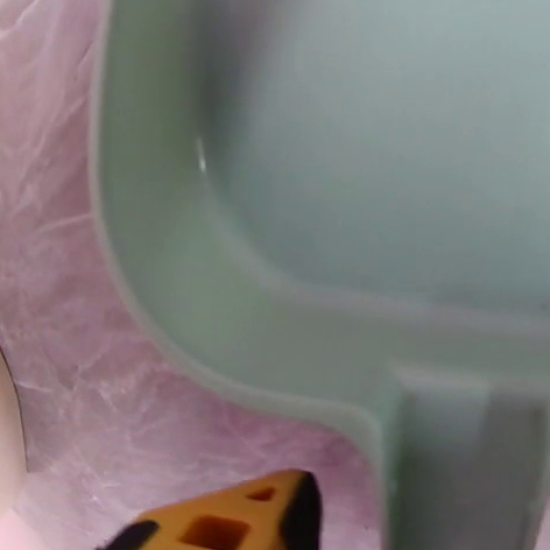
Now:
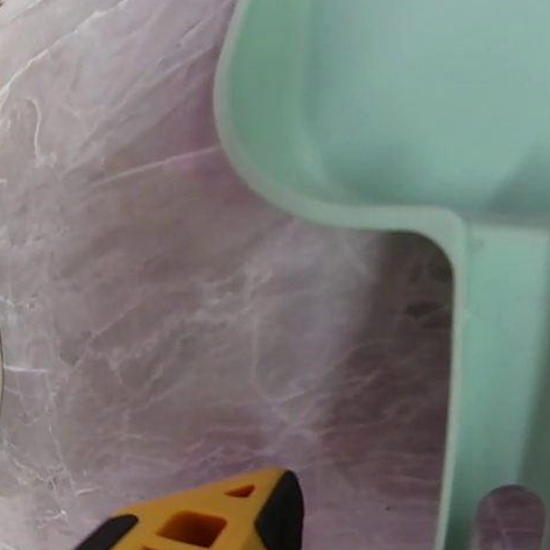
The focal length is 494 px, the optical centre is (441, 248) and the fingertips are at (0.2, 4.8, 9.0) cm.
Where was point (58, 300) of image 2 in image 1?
[42, 334]
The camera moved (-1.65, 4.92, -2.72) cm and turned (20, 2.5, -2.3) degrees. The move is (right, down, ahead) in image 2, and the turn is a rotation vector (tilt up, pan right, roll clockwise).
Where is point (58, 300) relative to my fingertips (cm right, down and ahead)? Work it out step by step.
Same point in image 1: (42, 334)
Lens distortion: small
Corrected for the turn = (42, 334) rotated by (-20, -2.5, 2.3) degrees = (-60, 519)
Shift in y = 519 - 300 = 219 px
Pixels from centre = 519 - 248 = 271 px
Depth = (focal length × move down - pixels from centre × move ahead) / shift = (494 × 4.92 - 271 × (-2.72)) / 219 = (2430.48 - (-737.12)) / 219 = 3167.6 / 219 = 14.5 cm
Right of the camera ≈ -15.1 cm
Down from the camera ≈ 2.0 cm
From the fingertips = (right, down, depth) - fingertips = (-15.1, 2.0, 14.5) - (0.2, 4.8, 9.0) = (-15.3, -2.8, 5.5) cm
Is that point where the fingertips would close? no
